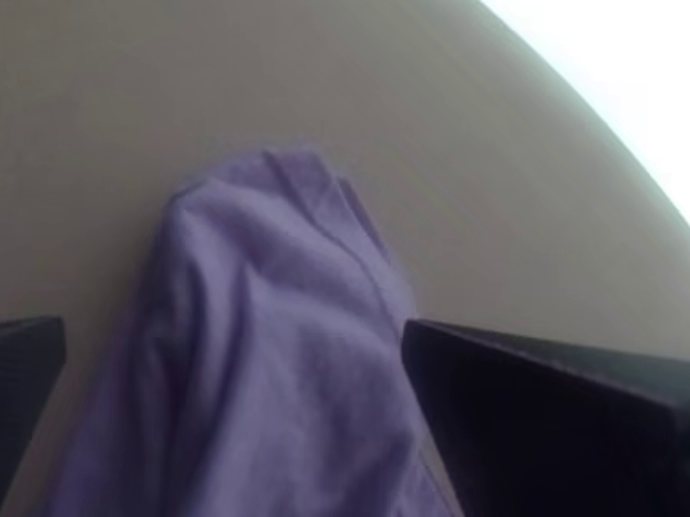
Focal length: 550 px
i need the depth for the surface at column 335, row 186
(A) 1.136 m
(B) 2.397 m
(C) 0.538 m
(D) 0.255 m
D
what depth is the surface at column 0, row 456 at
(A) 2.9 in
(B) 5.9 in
A
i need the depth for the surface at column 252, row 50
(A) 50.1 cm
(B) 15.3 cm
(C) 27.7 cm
C
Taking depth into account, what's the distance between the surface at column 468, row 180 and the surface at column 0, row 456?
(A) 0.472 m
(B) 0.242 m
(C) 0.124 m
B
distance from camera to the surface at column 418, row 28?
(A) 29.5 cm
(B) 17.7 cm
A
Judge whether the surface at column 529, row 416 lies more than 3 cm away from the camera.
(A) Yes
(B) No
A
